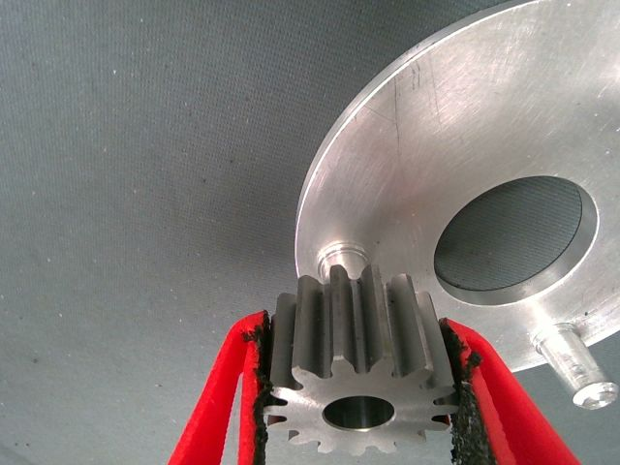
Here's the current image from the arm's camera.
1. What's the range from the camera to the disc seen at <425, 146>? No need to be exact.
93 mm.
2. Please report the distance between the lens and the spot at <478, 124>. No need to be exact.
Around 90 mm.
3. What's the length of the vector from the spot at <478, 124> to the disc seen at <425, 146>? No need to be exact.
Estimated: 13 mm.
